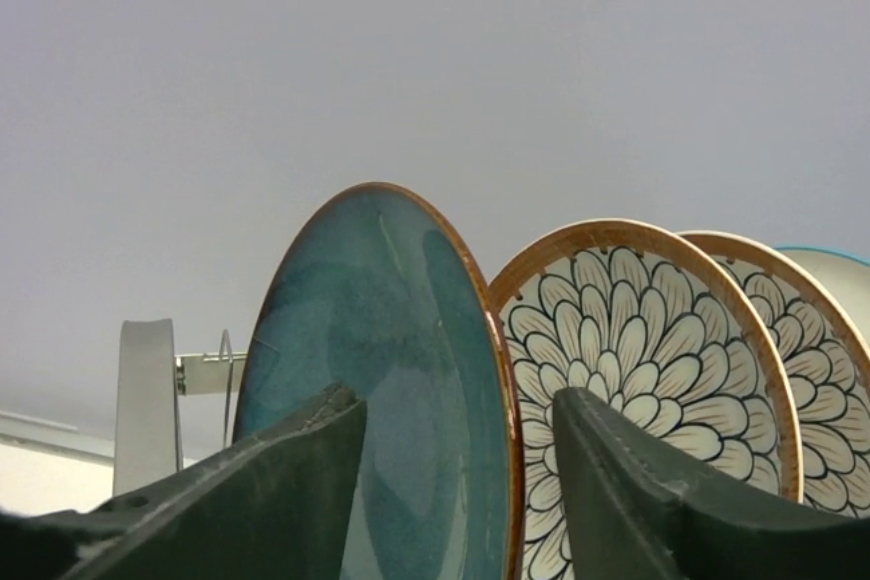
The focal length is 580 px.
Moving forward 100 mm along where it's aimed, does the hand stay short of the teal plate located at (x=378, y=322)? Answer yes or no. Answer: no
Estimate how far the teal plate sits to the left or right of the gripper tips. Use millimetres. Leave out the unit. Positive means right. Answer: -30
